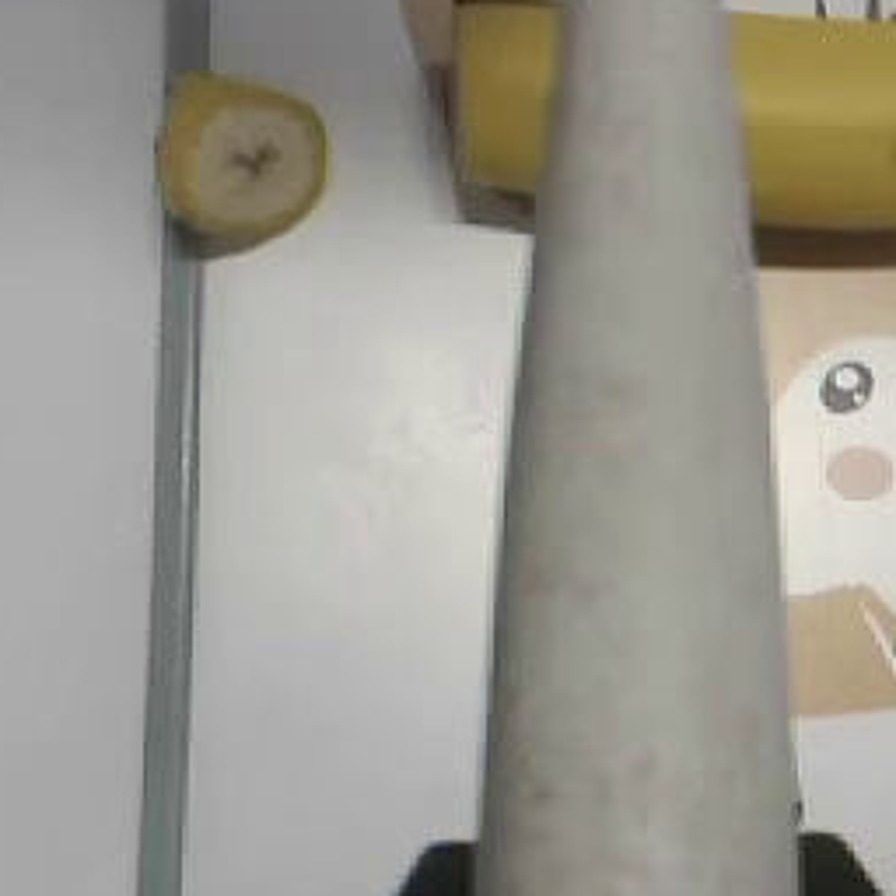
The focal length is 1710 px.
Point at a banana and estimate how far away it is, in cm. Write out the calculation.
Location: (246, 145)
Edge pixels: (163, 146), (323, 183)
Apparent size = sqrt((323 - 163)^2 + (183 - 146)^2) = 164 px
Physical size ≈ 3.0 cm
Distance from the camera = focal length * physical size / apparent size = 1710 * 3.0 / 164 = 31.3 cm
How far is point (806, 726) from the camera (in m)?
0.33
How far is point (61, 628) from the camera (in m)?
0.33
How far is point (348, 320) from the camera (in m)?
0.34
